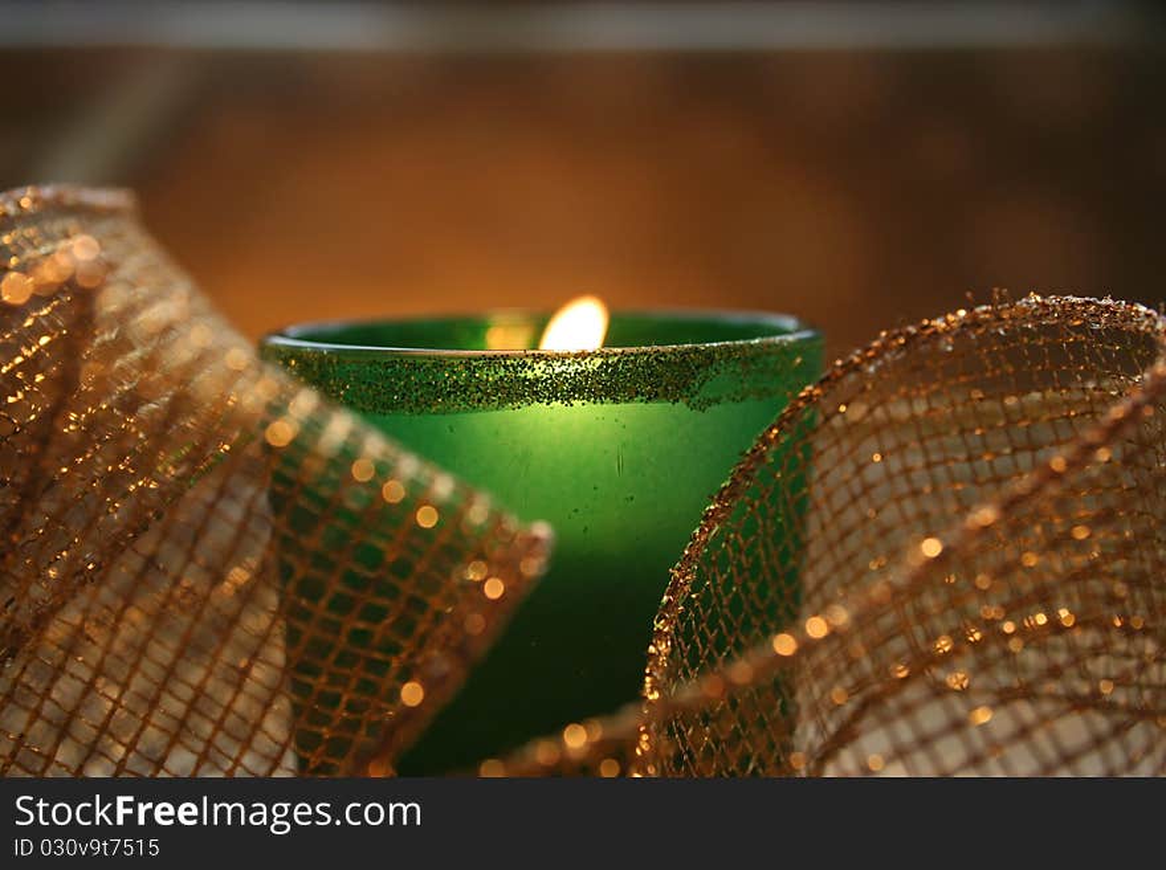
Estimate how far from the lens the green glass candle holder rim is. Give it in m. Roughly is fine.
The green glass candle holder rim sits about 0.21 m away.
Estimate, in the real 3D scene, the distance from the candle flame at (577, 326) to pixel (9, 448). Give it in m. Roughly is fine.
Roughly 0.09 m.
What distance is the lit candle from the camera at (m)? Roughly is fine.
0.22 m.
